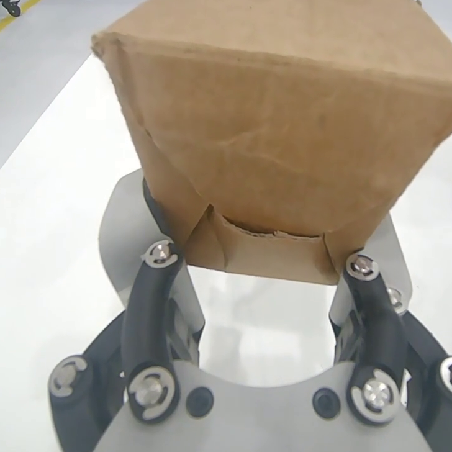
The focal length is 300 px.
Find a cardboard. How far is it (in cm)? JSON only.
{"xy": [282, 109], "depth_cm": 6.1}
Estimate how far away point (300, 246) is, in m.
0.094
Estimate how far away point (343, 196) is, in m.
0.078
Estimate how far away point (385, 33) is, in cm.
6.7
